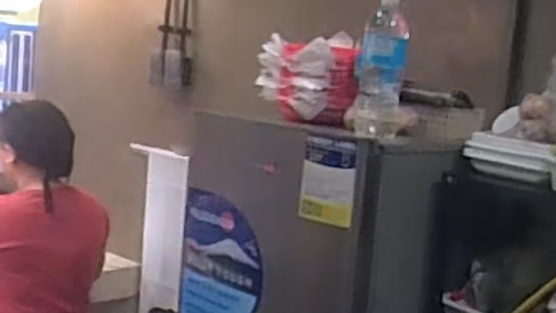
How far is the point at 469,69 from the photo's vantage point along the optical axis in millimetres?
1808

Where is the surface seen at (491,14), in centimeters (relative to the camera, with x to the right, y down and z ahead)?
(48.1, -32.0, 174.3)

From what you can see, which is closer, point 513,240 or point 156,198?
point 513,240

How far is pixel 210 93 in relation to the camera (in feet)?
7.64

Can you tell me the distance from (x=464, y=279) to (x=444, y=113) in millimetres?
336

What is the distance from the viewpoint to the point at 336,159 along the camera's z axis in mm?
1354

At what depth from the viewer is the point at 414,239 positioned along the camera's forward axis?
146.6 cm

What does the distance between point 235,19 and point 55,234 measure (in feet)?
2.53

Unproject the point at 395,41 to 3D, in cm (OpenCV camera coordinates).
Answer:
(20.7, -20.3, 137.0)

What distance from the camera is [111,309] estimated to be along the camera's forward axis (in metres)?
2.58

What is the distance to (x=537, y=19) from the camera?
1.71 m

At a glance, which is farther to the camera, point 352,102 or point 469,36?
point 469,36

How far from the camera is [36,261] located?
6.739 ft

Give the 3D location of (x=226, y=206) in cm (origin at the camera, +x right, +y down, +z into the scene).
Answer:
(-10.0, 9.8, 154.8)

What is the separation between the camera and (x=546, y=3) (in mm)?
1677

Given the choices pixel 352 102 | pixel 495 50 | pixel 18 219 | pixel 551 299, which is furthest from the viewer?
pixel 18 219

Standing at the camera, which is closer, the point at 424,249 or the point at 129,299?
the point at 424,249

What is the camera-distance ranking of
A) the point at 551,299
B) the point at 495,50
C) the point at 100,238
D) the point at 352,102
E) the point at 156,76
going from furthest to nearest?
the point at 156,76 > the point at 100,238 > the point at 495,50 > the point at 352,102 > the point at 551,299

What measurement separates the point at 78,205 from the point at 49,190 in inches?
3.91

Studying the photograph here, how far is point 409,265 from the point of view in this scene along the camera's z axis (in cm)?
146.6

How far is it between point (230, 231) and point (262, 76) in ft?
1.08

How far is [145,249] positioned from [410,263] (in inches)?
51.80

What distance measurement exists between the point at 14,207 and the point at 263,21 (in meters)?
0.81
